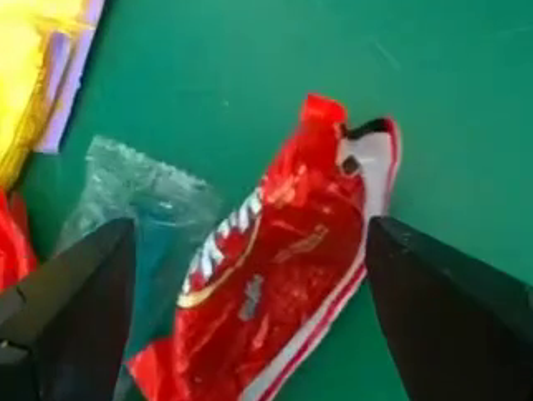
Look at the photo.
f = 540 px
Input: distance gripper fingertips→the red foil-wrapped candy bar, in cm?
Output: 1.3 centimetres
